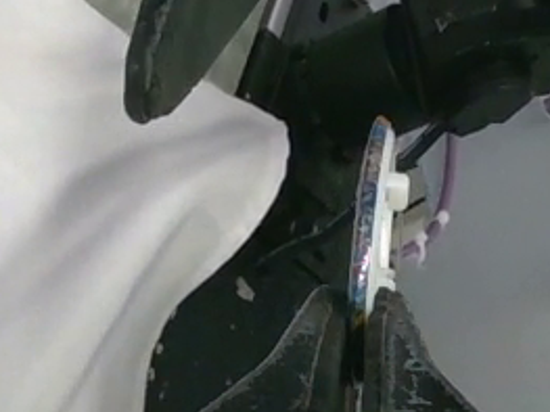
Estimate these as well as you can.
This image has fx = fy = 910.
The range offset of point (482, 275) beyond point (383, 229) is 17.2 inches.
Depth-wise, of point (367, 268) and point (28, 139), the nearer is point (367, 268).
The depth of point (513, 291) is 23.5 inches.
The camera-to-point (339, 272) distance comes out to 17.5 inches.
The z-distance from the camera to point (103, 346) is 11.7 inches.
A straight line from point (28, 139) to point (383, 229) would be 8.6 inches long.
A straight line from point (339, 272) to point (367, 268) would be 12.5 inches long.
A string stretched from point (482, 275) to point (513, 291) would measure 1.5 inches.
